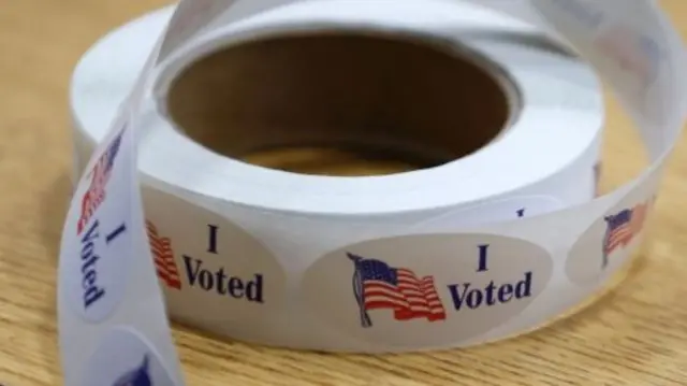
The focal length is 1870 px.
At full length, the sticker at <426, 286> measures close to 0.046 m.
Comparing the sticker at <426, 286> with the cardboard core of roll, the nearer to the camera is the sticker.
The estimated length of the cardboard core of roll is 0.079 m.
